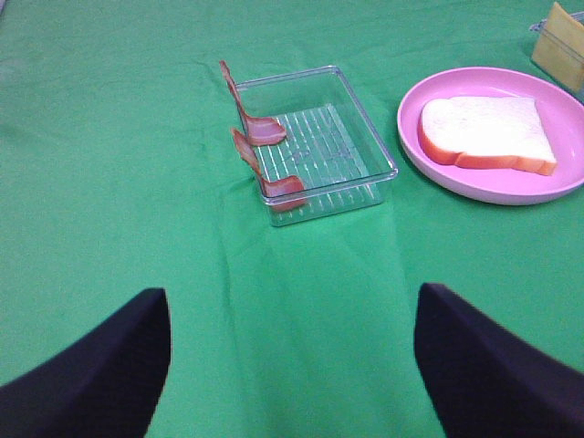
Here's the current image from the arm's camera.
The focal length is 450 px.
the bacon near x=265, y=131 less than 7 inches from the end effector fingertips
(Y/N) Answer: N
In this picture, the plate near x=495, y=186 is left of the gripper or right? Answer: right
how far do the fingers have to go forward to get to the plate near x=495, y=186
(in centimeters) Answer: 33.4
